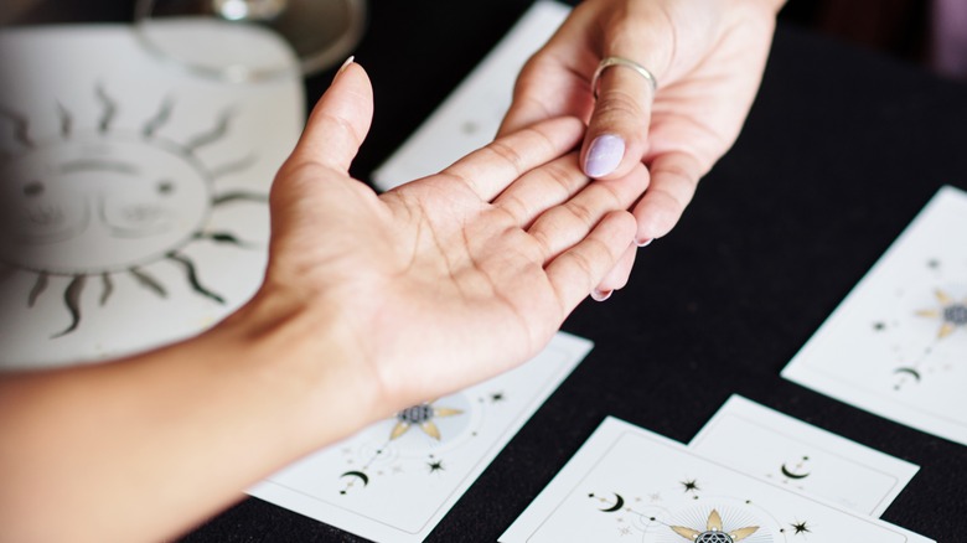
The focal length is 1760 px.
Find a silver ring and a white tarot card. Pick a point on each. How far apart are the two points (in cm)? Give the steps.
Silver ring: at (625, 65), depth ≈ 61.7 cm
White tarot card: at (802, 458), depth ≈ 55.3 cm
Offset across the image ≈ 14.1 cm
Depth offset = 61.7 - 55.3 = 6.4 cm
Distance = √(offset across the image² + depth offset²) = √(14.1² + 6.4²) = 15.5 cm
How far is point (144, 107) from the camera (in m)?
0.700
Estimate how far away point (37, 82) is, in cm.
70.9
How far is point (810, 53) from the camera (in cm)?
72.3
